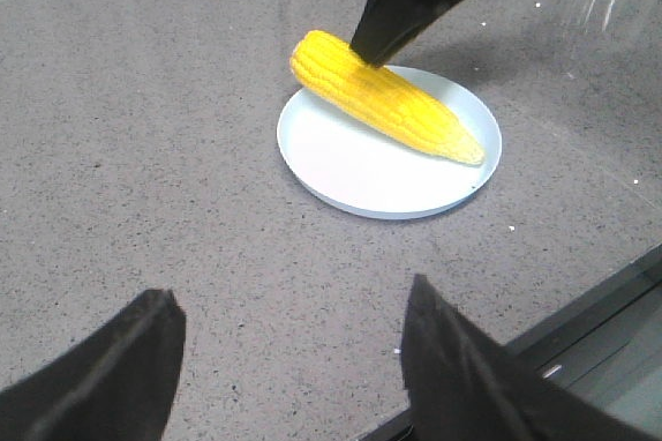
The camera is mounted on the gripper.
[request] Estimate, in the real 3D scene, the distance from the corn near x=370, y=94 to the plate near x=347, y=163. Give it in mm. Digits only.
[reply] 59
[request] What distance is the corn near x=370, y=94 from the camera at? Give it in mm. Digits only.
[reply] 458
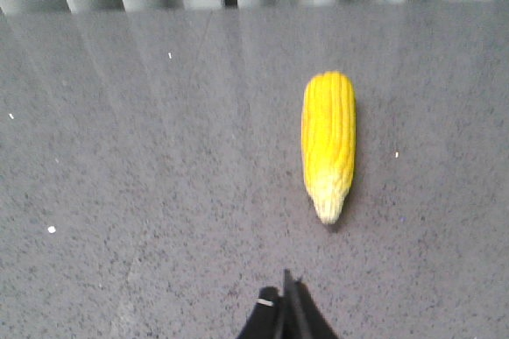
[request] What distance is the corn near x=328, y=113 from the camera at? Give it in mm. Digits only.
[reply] 396
